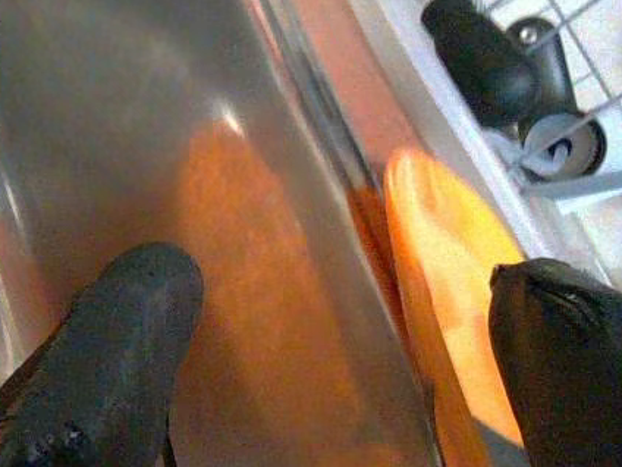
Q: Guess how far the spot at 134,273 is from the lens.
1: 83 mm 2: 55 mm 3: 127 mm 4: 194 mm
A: 1
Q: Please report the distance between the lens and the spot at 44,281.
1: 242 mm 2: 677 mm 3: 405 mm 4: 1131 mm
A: 1
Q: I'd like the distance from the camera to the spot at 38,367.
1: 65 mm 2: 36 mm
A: 1
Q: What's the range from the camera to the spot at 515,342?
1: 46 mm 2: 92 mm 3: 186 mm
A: 2
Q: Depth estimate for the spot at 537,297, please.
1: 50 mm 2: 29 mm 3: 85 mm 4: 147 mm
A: 3
